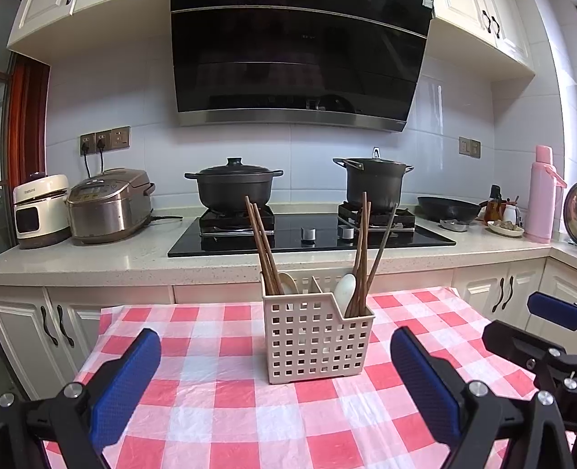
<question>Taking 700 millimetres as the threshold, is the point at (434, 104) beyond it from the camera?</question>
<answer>Yes.</answer>
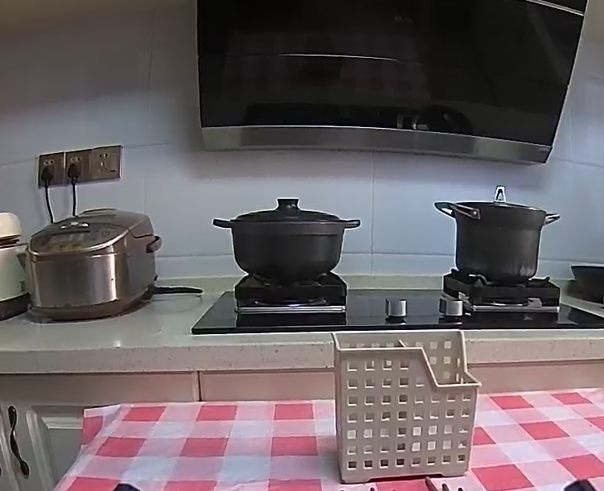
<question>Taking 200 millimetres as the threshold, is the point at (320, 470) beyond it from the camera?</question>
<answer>Yes.</answer>
